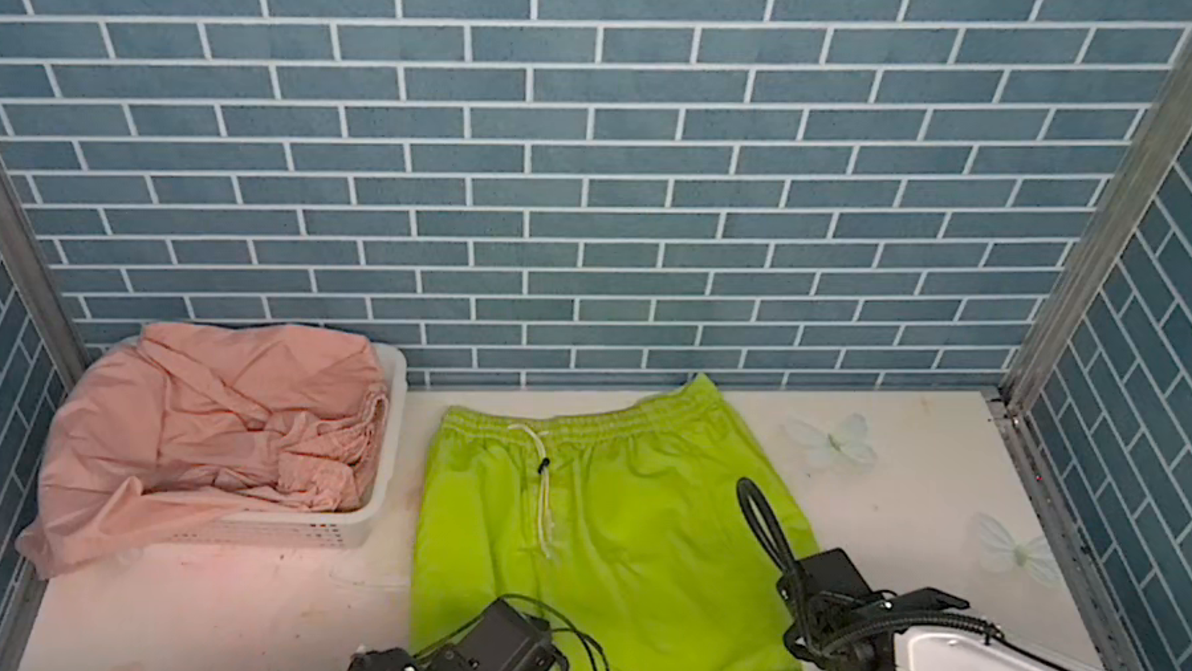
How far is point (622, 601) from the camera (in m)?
1.005
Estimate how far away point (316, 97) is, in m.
0.986
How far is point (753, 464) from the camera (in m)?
1.143
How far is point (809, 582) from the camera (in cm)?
77.6
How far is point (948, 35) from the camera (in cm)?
93.5
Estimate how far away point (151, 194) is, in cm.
107.4
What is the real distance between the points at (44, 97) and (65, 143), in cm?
4.9
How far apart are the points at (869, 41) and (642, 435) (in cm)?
47.7
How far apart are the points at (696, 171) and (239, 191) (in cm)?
49.8
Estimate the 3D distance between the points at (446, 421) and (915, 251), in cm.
58.3
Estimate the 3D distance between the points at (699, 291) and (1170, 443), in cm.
51.8
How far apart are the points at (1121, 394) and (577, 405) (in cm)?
61.5
